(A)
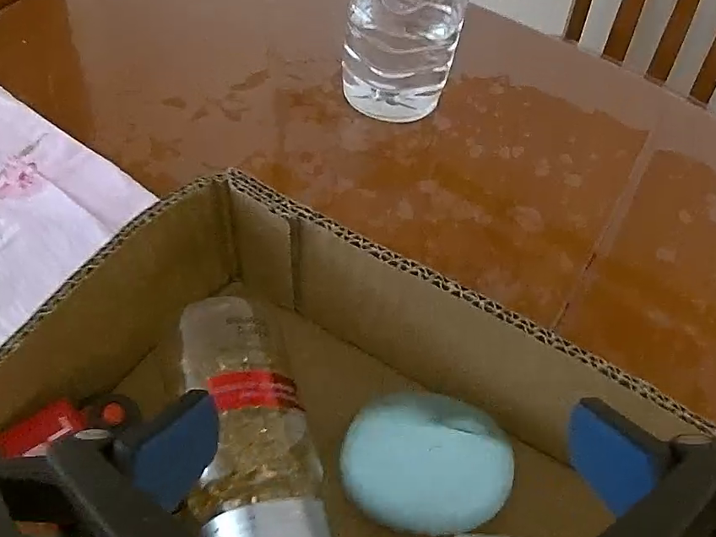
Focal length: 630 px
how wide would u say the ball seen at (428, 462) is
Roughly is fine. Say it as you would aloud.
Six centimetres.
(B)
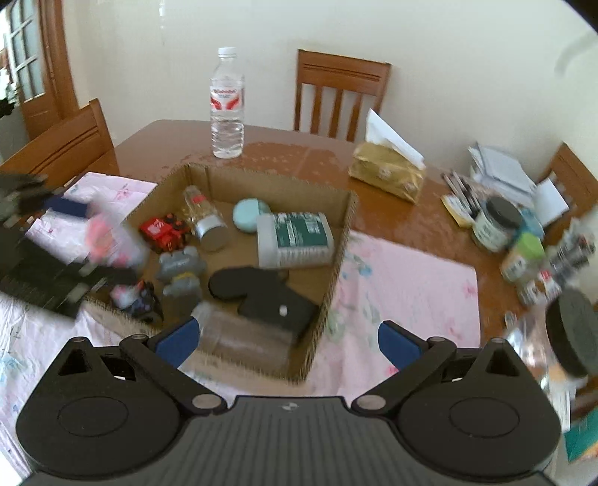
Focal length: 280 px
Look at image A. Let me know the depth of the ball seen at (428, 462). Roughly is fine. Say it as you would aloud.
Twenty centimetres.
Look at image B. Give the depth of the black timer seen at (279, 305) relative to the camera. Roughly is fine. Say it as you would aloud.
Twenty-seven centimetres.
